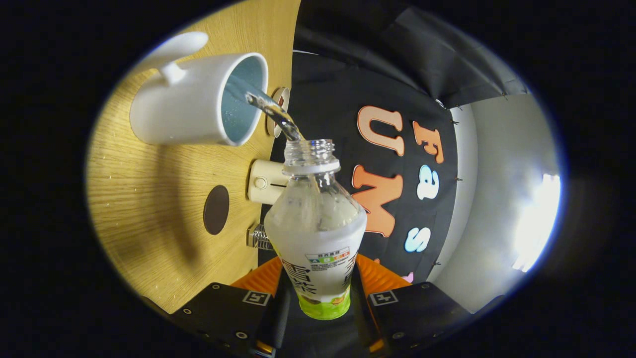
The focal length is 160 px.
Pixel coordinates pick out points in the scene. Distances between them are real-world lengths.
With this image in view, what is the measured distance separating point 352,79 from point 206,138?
36.84 inches

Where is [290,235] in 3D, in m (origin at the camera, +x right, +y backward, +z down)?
(-0.016, -0.077, 0.029)

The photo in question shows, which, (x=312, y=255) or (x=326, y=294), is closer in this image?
(x=312, y=255)

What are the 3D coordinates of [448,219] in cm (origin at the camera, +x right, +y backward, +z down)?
(97.5, -95.3, 30.2)

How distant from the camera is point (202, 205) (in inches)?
7.37

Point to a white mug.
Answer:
(191, 101)

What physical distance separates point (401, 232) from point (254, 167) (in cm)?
80.6

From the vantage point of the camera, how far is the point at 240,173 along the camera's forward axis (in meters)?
0.339

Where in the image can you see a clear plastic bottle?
(315,233)

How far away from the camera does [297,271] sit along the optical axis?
90 mm

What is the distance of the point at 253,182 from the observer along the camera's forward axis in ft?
1.247

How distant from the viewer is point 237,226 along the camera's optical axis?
34.9cm

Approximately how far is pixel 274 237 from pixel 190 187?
157 millimetres

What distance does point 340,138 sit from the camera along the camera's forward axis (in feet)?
2.282

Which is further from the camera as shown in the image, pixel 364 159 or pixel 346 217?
pixel 364 159

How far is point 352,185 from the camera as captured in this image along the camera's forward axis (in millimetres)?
699

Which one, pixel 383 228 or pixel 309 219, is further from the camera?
pixel 383 228

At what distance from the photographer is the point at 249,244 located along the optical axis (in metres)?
0.428

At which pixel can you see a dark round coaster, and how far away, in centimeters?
[216, 209], 23.4 centimeters

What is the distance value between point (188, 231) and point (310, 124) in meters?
0.656

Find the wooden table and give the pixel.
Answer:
[144,214]
